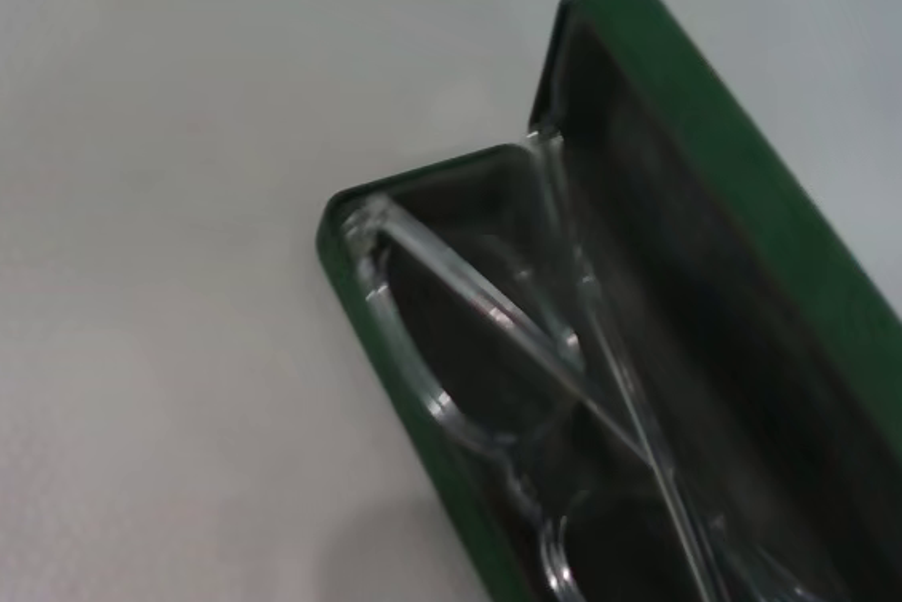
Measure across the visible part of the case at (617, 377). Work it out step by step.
Real span ≈ 9.8 cm
Opposite edges: (428, 473), (853, 258)
Span in pixels = √((853 - 428)² + (473 - 258)²) = 476 px
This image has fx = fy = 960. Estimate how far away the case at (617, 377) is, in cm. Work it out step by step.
Distance from the camera = focal length × real span / span in pixels = 960 × 9.8 / 476 = 19.8 cm
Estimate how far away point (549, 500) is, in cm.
21.7
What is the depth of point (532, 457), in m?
0.220
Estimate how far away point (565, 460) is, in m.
0.221
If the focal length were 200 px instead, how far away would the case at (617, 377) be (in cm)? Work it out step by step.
Distance from the camera = focal length × real span / span in pixels = 200 × 9.8 / 476 = 4.1 cm
